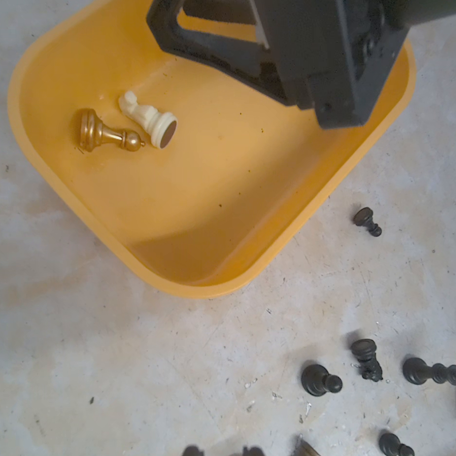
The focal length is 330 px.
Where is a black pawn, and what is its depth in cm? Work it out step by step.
Pixel: (320, 382)
Endpoints: (303, 371), (335, 392)
Size in the image = √((335 - 303)² + (392 - 371)²) = 38 px
Real size ≈ 2.7 cm
Distance = focal length · real size / size in the image = 330 · 2.7 / 38 = 23.4 cm
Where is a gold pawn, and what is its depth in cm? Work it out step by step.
Pixel: (97, 133)
Endpoints: (80, 130), (132, 130)
Size in the image = 132 - 80 = 52 px
Real size ≈ 3.4 cm
Distance = focal length · real size / size in the image = 330 · 3.4 / 52 = 21.6 cm
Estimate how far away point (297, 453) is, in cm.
22.5
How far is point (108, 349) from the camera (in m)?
0.211
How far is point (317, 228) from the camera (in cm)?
25.8
